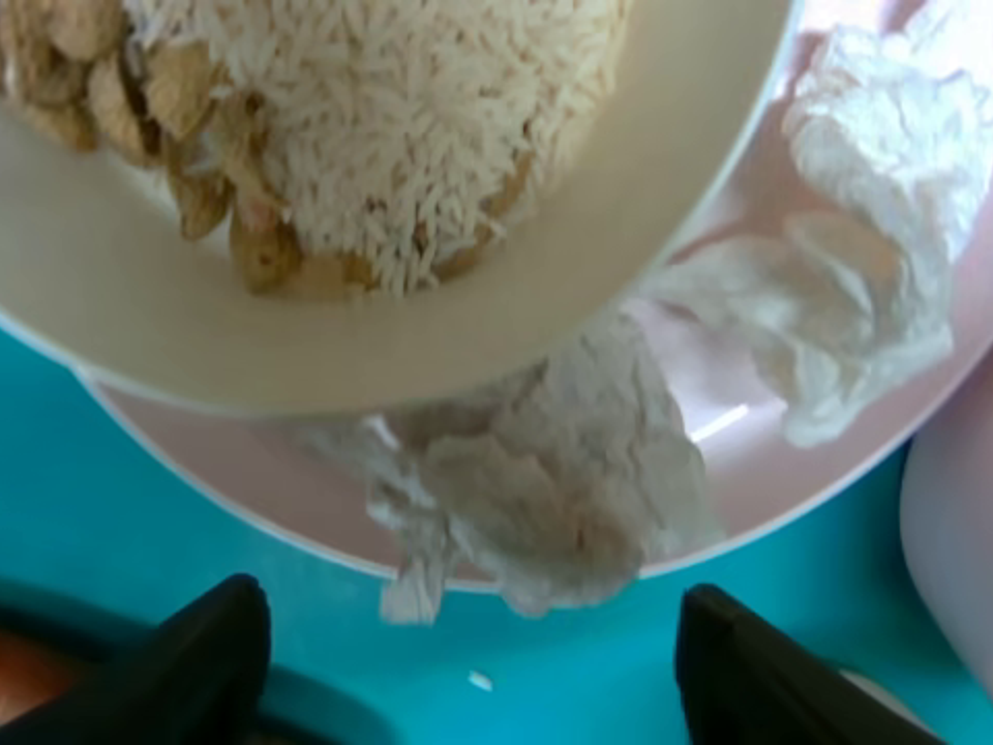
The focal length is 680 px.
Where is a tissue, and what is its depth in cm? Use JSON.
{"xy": [830, 292], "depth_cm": 11.6}
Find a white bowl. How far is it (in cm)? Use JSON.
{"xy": [25, 220], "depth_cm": 9.3}
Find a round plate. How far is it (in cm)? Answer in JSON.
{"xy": [296, 497], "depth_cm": 12.5}
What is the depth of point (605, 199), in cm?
10.2
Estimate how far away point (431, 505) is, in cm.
10.1
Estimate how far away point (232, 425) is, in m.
0.126
